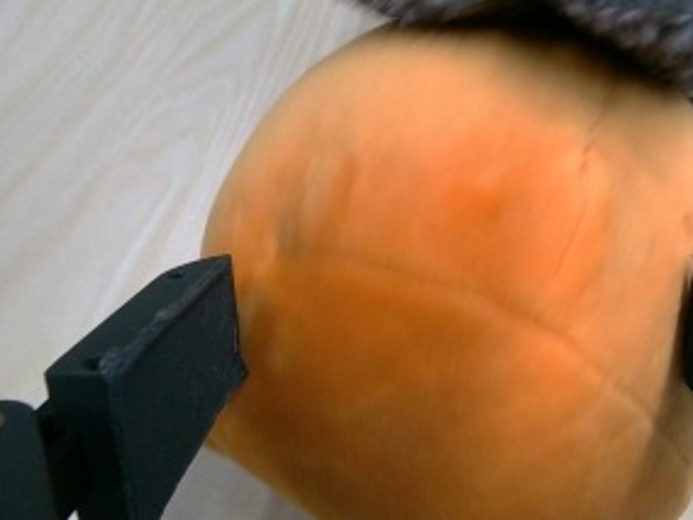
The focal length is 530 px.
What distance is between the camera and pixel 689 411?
86mm

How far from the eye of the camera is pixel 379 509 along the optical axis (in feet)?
0.289

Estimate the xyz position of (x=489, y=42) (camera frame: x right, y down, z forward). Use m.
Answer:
(0.029, -0.044, 0.102)

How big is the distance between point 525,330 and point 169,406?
1.99 inches

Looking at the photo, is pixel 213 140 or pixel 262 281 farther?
pixel 213 140

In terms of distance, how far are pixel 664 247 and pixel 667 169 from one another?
0.047ft

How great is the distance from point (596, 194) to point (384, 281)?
37mm

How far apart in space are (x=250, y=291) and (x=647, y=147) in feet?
0.246

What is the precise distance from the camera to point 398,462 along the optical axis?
0.085 metres

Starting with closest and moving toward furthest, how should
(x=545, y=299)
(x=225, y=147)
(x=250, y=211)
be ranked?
1. (x=545, y=299)
2. (x=250, y=211)
3. (x=225, y=147)

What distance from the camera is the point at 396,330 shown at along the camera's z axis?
0.273 feet

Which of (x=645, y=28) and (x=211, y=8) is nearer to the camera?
(x=645, y=28)

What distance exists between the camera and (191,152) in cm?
22.3

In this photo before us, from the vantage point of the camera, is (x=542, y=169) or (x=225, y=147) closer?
(x=542, y=169)

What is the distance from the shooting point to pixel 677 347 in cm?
8.5

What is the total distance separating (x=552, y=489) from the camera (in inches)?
3.09

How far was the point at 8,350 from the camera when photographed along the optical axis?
7.16 inches

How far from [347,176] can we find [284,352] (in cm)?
3.2

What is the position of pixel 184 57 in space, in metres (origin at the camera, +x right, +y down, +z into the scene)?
(-0.075, -0.095, 0.256)

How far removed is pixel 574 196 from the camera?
0.080 metres

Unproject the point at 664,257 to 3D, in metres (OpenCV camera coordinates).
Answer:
(0.054, 0.000, 0.084)

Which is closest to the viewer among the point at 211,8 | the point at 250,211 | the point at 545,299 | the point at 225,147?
the point at 545,299
